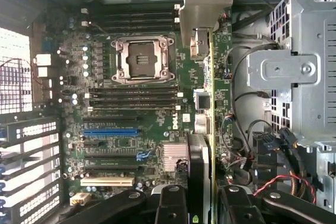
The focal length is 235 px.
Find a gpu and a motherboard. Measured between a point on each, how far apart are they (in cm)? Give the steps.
Gpu: at (202, 164), depth ≈ 12.4 cm
Motherboard: at (143, 104), depth ≈ 38.0 cm
Offset across the image ≈ 8.6 cm
Depth offset = 38.0 - 12.4 = 25.6 cm
Total distance = √(offset across the image² + depth offset²) = √(8.6² + 25.6²) = 27.0 cm
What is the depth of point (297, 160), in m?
0.286
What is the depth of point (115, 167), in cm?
38.7
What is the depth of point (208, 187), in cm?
12.3
